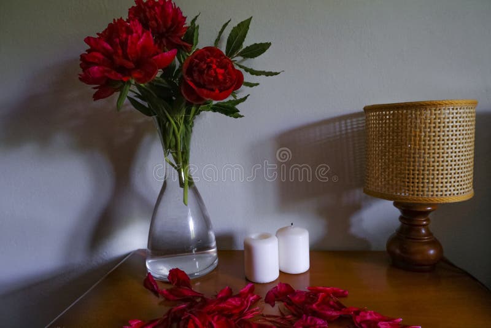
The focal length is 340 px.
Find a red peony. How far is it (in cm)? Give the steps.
Pixel: (121, 58)
Opposite edges: (79, 75), (175, 49)
Apparent size = sqrt((175 - 79)^2 + (75 - 49)^2) = 99 px
True size ≈ 13.1 cm
Distance = focal length * true size / apparent size = 340 * 13.1 / 99 = 45.0 cm
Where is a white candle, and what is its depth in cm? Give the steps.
Pixel: (261, 258)
Opposite edges: (259, 233), (262, 282)
Apparent size = sqrt((262 - 259)^2 + (282 - 233)^2) = 49 px
True size ≈ 7.9 cm
Distance = focal length * true size / apparent size = 340 * 7.9 / 49 = 54.8 cm
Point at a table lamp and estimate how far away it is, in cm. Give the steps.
Pixel: (420, 169)
Opposite edges: (410, 269), (426, 101)
Apparent size = sqrt((426 - 410)^2 + (269 - 101)^2) = 169 px
True size ≈ 25.5 cm
Distance = focal length * true size / apparent size = 340 * 25.5 / 169 = 51.3 cm
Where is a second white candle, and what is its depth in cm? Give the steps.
Pixel: (293, 249)
Opposite edges: (292, 223), (295, 273)
Apparent size = sqrt((295 - 292)^2 + (273 - 223)^2) = 50 px
True size ≈ 8.3 cm
Distance = focal length * true size / apparent size = 340 * 8.3 / 50 = 56.4 cm
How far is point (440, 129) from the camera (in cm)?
49.6
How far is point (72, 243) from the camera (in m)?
0.700
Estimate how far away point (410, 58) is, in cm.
61.7
